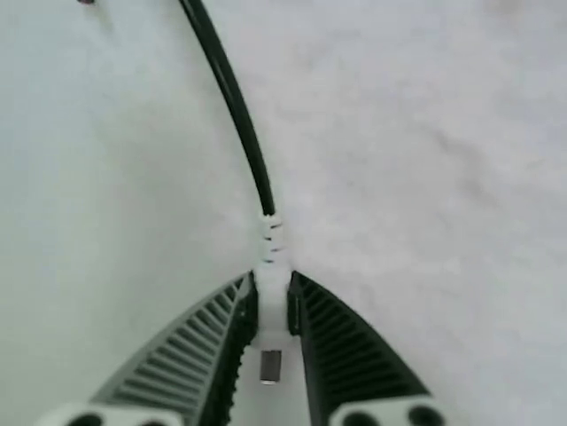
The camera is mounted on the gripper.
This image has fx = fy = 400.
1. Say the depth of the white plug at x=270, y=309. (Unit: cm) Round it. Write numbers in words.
twelve centimetres
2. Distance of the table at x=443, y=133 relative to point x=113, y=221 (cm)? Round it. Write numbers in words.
thirteen centimetres
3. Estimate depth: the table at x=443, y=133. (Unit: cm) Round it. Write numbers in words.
eleven centimetres
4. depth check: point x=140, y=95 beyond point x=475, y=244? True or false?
true
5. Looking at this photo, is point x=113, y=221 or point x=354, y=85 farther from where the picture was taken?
point x=113, y=221
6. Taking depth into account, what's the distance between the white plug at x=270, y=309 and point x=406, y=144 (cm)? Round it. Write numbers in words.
six centimetres
